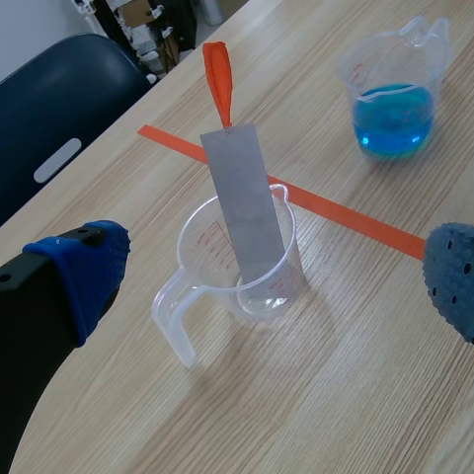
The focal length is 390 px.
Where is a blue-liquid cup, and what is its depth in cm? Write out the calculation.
Position in the image: (392, 71)
Edge pixels: (390, 32), (419, 147)
Span in the image = sqrt((419 - 390)^2 + (147 - 32)^2) = 119 px
Physical span: about 11.2 cm
Depth = focal length * physical span / span in the image = 390 * 11.2 / 119 = 36.7 cm
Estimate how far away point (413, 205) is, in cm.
35.6
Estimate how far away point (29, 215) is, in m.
0.530
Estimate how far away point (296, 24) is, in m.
0.594
